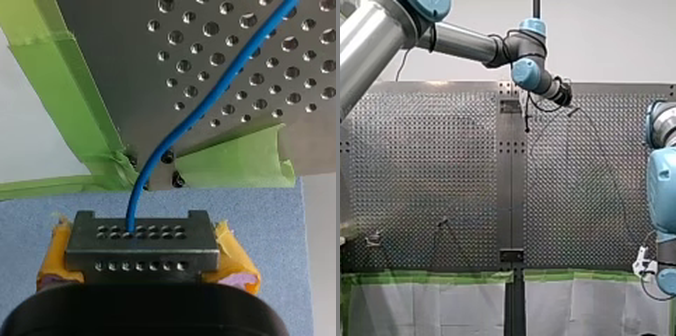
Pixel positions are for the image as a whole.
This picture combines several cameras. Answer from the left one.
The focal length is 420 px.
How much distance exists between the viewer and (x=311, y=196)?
0.45m

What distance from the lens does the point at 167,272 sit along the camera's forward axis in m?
0.11

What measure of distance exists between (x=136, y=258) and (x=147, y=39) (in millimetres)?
172

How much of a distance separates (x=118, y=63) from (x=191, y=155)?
92 mm

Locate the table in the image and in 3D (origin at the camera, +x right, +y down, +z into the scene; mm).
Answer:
(325, 105), at (99, -39, 277)

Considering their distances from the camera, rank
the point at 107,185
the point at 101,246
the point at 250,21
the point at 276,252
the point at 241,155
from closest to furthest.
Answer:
the point at 101,246 < the point at 250,21 < the point at 241,155 < the point at 107,185 < the point at 276,252

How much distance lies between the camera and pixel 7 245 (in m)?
0.43

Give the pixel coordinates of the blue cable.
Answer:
(185, 126)

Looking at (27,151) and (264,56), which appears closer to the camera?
(264,56)

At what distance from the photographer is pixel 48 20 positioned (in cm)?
24.2

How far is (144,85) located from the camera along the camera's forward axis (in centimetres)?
27.3

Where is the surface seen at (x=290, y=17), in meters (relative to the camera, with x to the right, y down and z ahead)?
(0.064, -0.079, 0.232)

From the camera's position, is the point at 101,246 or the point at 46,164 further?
the point at 46,164

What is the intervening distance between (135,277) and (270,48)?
0.597ft

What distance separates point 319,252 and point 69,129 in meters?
0.35

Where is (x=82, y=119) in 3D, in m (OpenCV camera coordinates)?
(-0.062, -0.035, 0.301)

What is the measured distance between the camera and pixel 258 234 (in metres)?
0.43

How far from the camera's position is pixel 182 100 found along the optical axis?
11.01 inches

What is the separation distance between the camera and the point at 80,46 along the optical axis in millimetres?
253
